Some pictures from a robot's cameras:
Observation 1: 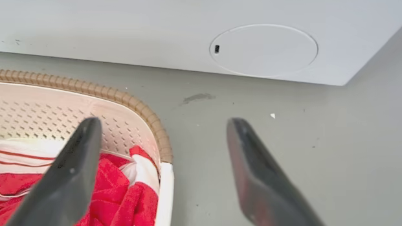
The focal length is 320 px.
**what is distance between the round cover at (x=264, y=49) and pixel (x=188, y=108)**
12.9 cm

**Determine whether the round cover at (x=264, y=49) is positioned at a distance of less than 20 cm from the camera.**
no

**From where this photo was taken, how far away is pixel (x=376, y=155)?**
42.7 cm

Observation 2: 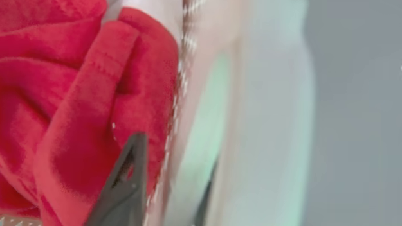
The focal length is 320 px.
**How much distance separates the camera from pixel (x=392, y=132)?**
30.7 cm

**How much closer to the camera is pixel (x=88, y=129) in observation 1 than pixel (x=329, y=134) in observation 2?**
20.1 cm

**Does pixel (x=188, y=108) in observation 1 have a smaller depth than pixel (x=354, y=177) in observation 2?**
no

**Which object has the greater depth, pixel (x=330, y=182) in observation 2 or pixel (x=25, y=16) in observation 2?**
pixel (x=330, y=182) in observation 2

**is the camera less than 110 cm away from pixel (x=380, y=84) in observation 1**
yes

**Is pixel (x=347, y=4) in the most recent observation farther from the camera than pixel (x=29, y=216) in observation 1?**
yes

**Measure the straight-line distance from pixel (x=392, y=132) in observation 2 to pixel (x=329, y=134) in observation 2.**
5.6 cm

